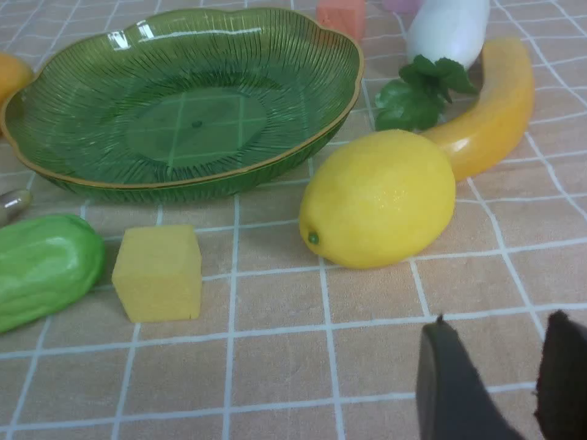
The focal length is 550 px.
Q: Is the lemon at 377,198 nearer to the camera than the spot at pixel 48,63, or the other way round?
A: lemon at 377,198
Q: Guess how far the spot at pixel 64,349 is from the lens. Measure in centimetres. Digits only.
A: 27.4
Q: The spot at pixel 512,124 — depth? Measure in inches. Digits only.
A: 13.4
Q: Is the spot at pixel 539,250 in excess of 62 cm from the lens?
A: no
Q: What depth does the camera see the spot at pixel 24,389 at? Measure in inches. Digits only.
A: 10.2
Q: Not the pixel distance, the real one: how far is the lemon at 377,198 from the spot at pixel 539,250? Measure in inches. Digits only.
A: 4.0
